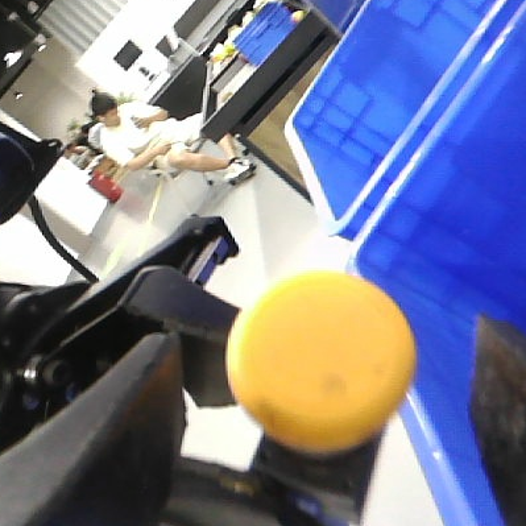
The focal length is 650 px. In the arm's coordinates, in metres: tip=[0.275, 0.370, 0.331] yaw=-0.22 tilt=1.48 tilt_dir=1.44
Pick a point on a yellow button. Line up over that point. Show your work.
Yellow button: pixel (322, 357)
Where the gripper would land: (374, 412)
Gap right in the picture ~ -0.005 m
Gap up in the picture ~ 0.012 m
Picture right, in the arm's axes = (cos(yaw), sin(yaw)) = (cos(-0.22), sin(-0.22)) = (0.976, -0.218)
Picture up, in the arm's axes = (-sin(yaw), cos(yaw)) = (0.218, 0.976)
Move = gap right * picture right + gap up * picture up = -0.005 * (0.976, -0.218) + 0.012 * (0.218, 0.976) = (-0.002, 0.013) m
Goal = tip + move = (0.275, 0.370) + (-0.002, 0.013) = (0.273, 0.383) m
Distance to move = sqrt((-0.002)**2 + 0.013**2) = 0.013 m
Already lined up (within 0.02 m)? 0.013 < 0.02, so yes
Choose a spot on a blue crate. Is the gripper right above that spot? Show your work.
Blue crate: pixel (518, 219)
Where the gripper would land: (374, 412)
Gap right in the picture ~ 0.002 m
Gap up in the picture ~ 0.336 m
Picture right, in the arm's axes = (cos(yaw), sin(yaw)) = (cos(-0.22), sin(-0.22)) = (0.976, -0.218)
Picture up, in the arm's axes = (-sin(yaw), cos(yaw)) = (0.218, 0.976)
Move = gap right * picture right + gap up * picture up = 0.002 * (0.976, -0.218) + 0.336 * (0.218, 0.976) = (0.075, 0.328) m
Goal = tip + move = (0.275, 0.370) + (0.075, 0.328) = (0.350, 0.698) m
Distance to move = sqrt(0.075**2 + 0.328**2) = 0.336 m
Lined up (within 0.02 m)? 0.336 >= 0.02, so no
